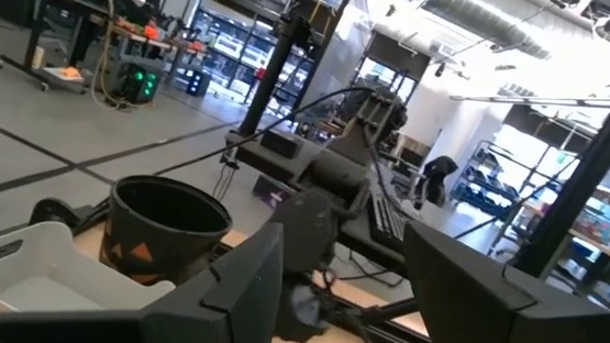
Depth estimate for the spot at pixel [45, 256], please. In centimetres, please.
45.3 centimetres.

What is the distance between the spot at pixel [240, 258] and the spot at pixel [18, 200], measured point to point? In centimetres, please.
244.2 centimetres.

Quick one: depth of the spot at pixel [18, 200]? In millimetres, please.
1951 millimetres.

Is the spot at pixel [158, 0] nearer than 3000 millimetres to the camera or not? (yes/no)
No.

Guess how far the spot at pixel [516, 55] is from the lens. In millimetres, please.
4473 millimetres.

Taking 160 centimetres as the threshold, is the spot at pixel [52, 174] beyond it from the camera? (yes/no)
Yes.

